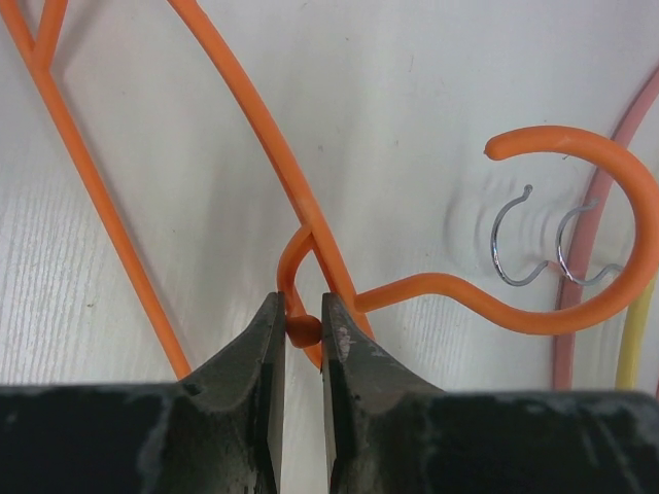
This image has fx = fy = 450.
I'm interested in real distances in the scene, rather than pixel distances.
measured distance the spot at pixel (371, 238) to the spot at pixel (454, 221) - 5 cm
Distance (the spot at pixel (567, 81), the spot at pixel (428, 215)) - 13 cm
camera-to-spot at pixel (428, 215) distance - 25 cm
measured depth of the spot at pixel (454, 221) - 25 cm
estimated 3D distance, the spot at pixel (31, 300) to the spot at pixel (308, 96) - 15 cm
